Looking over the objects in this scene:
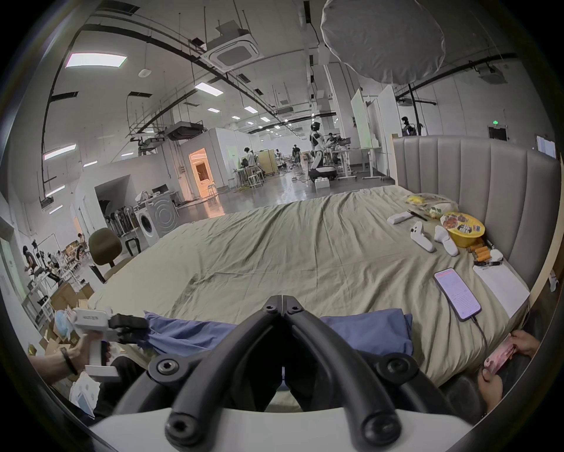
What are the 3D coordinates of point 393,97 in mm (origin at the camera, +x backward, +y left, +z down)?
(-1626, -1674, -1927)

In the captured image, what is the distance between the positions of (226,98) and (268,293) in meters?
8.45

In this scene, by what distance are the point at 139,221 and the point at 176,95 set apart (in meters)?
5.87

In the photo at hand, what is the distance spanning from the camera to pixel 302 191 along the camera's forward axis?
373.3cm

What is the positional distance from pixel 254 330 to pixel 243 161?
22.206 feet

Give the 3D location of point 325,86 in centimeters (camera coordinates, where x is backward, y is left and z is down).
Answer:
(-516.2, -178.5, -578.5)

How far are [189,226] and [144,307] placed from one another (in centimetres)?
96.0

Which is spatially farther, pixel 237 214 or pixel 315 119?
pixel 315 119

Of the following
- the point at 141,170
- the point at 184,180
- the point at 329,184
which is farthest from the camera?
the point at 184,180

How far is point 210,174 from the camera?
22.959 feet

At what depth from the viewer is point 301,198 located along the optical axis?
3.24 metres

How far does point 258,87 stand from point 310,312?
29.845 feet

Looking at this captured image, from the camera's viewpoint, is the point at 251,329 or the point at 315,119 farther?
the point at 315,119

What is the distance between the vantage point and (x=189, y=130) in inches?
222.94

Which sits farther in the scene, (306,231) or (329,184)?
(329,184)

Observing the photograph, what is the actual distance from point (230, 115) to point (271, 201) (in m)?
6.04

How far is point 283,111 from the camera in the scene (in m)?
6.64

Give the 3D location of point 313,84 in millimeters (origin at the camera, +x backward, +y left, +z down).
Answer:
(-5408, -1364, -6080)

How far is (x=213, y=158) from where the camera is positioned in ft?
21.82

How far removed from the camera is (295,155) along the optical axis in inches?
270.74

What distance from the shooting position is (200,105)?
5972 millimetres

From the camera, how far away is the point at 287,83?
5970 millimetres

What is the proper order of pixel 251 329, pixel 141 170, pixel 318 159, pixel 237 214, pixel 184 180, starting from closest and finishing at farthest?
pixel 251 329
pixel 237 214
pixel 318 159
pixel 141 170
pixel 184 180
